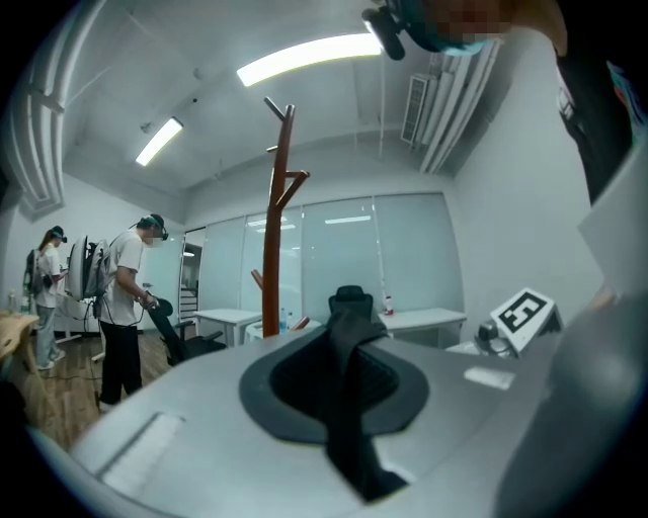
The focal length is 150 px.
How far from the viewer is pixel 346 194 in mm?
2292

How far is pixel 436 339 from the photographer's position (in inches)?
61.17

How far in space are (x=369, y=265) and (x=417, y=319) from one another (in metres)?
0.916

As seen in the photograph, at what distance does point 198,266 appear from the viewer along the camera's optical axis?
2.901 metres

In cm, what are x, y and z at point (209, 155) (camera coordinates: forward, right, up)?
(218.7, -221.4, 187.6)

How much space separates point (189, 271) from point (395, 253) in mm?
4340

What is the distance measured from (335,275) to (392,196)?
148.4 centimetres

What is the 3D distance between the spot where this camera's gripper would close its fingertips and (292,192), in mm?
260

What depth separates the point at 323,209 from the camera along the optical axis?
2328 millimetres

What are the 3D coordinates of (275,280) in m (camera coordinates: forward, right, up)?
(0.282, -0.095, -0.052)

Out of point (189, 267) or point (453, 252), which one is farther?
point (189, 267)

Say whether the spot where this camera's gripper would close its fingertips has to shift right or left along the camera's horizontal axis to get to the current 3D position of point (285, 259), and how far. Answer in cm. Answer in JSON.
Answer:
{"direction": "left", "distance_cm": 62.2}

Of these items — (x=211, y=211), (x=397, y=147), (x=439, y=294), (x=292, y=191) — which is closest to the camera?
(x=292, y=191)

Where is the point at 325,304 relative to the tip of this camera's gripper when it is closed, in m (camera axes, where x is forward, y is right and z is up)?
(1.916, -0.008, -0.637)

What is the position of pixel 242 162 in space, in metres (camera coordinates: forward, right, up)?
(2.533, -1.634, 1.802)

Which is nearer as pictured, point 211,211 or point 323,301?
point 323,301

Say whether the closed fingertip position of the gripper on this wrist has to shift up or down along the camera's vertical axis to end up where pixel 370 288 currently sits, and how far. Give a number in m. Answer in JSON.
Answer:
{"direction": "down", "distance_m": 0.418}

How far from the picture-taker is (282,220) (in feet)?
7.966

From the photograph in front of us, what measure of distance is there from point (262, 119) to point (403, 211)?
8.277 ft

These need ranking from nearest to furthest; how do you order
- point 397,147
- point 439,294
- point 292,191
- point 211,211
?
point 292,191
point 439,294
point 397,147
point 211,211

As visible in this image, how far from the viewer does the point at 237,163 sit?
254.3cm

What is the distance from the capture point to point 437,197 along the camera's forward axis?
2.023 metres

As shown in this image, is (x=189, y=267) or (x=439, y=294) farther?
(x=189, y=267)

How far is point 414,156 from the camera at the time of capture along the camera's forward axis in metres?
2.196

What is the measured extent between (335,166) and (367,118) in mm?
930

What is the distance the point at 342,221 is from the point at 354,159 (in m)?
1.208

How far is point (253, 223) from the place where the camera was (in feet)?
8.335
